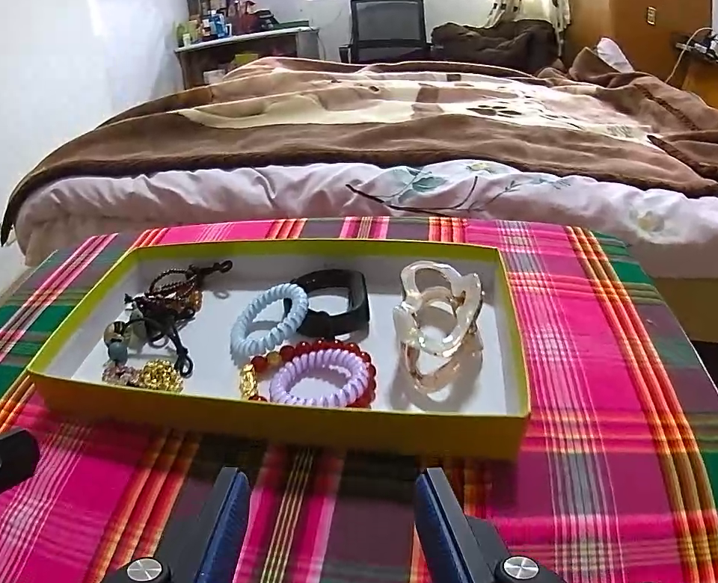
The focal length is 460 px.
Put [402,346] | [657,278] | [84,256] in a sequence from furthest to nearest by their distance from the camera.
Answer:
[657,278], [84,256], [402,346]

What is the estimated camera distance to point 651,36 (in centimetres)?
153.4

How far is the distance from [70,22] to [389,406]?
2098 mm

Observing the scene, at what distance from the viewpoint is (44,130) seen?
1.40 m

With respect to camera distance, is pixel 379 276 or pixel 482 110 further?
pixel 482 110

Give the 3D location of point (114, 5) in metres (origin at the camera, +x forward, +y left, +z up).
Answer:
(1.677, 1.112, 1.445)

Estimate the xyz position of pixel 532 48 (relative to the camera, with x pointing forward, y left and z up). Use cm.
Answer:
(214.0, -94.4, 135.3)

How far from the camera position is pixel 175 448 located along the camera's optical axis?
8.47 inches

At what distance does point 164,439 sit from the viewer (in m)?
0.22

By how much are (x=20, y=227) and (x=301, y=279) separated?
0.78 meters

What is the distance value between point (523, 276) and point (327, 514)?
234mm

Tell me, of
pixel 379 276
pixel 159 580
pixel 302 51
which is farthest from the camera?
pixel 302 51

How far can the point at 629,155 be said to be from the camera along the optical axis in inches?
32.71

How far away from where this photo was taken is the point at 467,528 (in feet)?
0.28

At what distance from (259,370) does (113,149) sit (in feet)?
2.52

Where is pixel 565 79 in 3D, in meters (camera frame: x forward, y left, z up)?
(1.678, -0.878, 0.932)

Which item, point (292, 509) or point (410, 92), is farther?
point (410, 92)

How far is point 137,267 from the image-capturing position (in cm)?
34.4

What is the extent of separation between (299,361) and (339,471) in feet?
0.23

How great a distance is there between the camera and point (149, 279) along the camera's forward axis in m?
0.35

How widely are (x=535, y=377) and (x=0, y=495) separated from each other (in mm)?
319

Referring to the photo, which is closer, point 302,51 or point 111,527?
point 111,527

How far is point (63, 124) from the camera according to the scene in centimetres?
150.6
